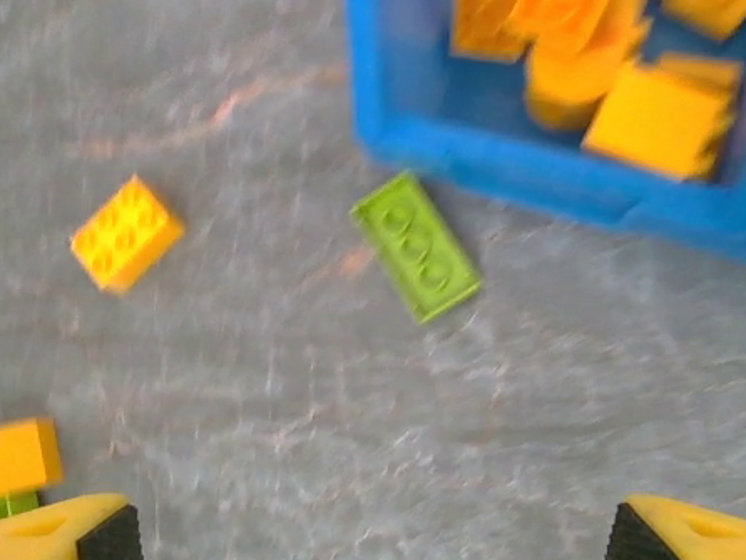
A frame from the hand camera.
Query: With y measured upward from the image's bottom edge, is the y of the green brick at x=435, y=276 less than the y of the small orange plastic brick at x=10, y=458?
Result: no
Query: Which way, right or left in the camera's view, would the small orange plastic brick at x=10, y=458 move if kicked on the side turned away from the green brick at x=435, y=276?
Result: right
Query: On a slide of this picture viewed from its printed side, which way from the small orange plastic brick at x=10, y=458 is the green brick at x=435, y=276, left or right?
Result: right
